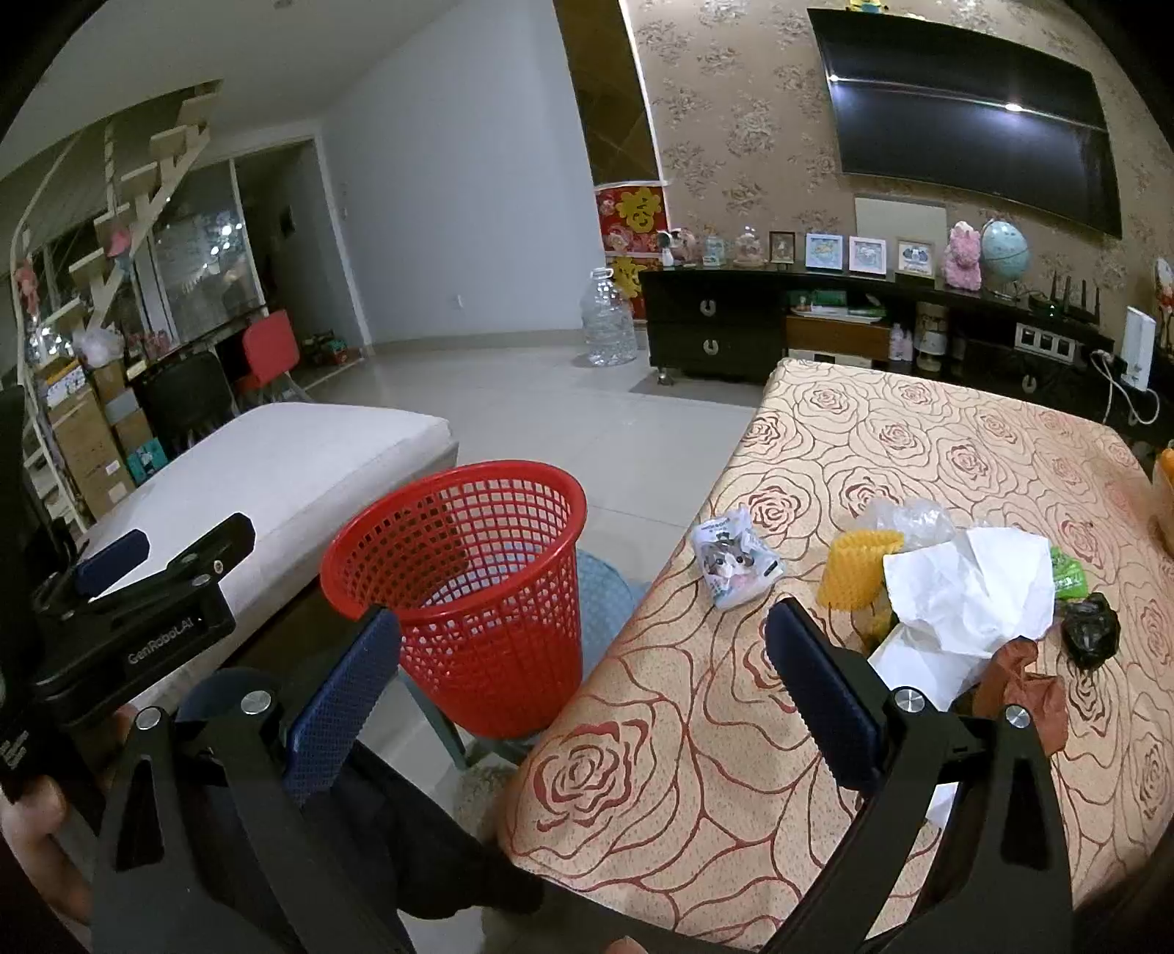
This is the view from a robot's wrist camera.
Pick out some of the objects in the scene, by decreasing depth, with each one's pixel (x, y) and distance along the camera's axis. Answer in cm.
1. large clear water bottle: [607, 314]; 187.9 cm
2. red chair: [270, 346]; 187.0 cm
3. red plastic basket: [475, 563]; 44.1 cm
4. clear plastic bag: [737, 566]; 29.5 cm
5. yellow foam net: [852, 577]; 24.5 cm
6. clear plastic bag: [923, 522]; 24.3 cm

